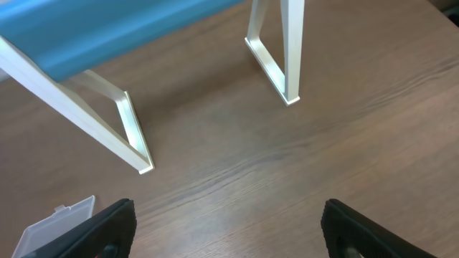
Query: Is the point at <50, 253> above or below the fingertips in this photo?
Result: below
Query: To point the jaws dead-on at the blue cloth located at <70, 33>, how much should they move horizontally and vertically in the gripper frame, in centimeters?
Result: 14.5 left; 5.2 up
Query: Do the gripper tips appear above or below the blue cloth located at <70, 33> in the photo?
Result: below
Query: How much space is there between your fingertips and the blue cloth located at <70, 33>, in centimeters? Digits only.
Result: 21.6
